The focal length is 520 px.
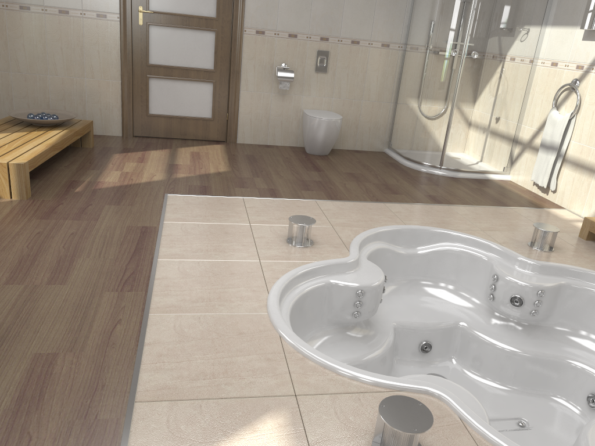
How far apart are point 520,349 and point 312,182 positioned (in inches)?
75.5

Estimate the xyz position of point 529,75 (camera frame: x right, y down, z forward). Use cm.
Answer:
(198, -126, 441)

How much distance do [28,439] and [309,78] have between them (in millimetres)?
4161

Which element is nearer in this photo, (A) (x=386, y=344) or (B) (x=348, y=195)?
(A) (x=386, y=344)

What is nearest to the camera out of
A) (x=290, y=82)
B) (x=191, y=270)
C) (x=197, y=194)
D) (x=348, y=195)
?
(x=191, y=270)

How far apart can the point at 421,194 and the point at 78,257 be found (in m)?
2.56

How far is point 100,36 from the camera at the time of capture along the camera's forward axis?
4.49 meters

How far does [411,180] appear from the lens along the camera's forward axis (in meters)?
4.33

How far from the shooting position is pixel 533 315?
9.17 feet

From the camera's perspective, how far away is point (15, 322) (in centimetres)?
186

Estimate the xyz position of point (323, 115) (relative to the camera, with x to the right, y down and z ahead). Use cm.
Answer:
(24, -98, 469)

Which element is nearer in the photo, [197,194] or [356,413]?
[356,413]

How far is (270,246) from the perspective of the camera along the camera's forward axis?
2.73 metres

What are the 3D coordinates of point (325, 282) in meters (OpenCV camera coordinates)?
(0.14, 0.29, 2.52)

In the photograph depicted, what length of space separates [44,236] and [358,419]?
184cm

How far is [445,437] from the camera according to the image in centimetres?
153

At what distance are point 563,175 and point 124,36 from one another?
3843 mm

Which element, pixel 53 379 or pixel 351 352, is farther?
pixel 351 352

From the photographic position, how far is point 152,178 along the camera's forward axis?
367 centimetres

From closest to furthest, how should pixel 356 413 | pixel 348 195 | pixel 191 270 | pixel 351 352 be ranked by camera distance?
1. pixel 356 413
2. pixel 191 270
3. pixel 351 352
4. pixel 348 195

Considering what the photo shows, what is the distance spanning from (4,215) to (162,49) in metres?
2.44

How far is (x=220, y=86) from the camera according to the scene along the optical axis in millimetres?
4833

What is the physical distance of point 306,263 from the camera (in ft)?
8.46
